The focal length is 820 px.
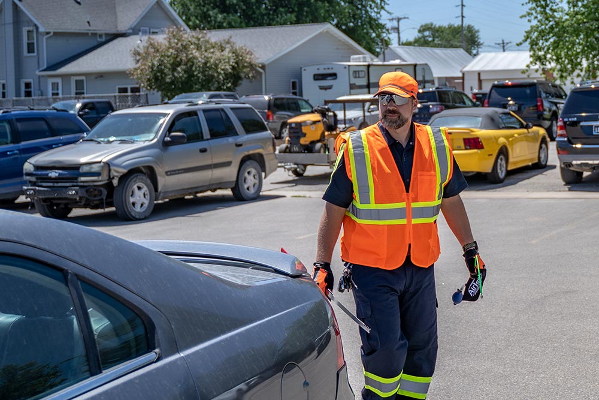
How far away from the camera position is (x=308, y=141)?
1816 cm

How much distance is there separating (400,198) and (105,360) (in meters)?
2.13

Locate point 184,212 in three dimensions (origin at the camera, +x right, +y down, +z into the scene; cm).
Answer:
(-201, 22, 1430)

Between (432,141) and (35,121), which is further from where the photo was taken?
(35,121)

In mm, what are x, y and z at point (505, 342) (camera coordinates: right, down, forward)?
(1554, 1073, 6172)

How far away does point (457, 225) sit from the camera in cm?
450

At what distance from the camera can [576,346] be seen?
19.7 feet

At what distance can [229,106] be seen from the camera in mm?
15633

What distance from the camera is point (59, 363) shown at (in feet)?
7.38

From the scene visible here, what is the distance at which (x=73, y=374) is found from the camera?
2.25 m

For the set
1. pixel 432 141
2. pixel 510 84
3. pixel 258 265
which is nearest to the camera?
pixel 258 265

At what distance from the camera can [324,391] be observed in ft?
10.4

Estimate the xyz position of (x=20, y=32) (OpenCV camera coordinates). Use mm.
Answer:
(-15829, -9501, 46438)

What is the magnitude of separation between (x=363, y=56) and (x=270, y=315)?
29.8m

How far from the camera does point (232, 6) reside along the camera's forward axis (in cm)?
5828

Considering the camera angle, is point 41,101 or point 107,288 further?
point 41,101

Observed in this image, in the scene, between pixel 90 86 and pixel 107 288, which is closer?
pixel 107 288

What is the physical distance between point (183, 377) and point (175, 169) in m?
11.7

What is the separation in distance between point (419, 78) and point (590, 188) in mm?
19476

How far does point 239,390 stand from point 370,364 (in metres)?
1.56

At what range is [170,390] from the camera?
238 centimetres

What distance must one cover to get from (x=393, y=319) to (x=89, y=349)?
6.62 feet

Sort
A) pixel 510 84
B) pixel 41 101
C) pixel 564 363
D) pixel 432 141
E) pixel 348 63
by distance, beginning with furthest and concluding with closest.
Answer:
pixel 41 101 > pixel 348 63 > pixel 510 84 > pixel 564 363 > pixel 432 141
